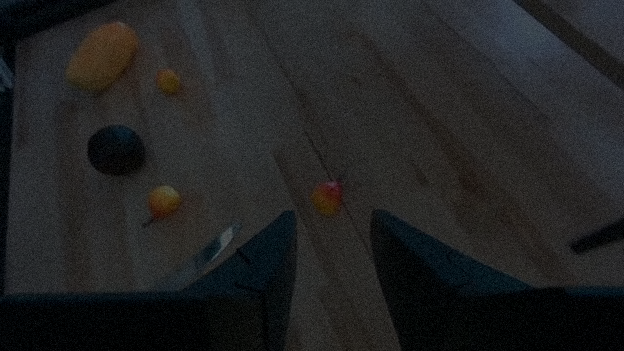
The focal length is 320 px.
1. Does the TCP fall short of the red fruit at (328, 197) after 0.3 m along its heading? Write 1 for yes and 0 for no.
0
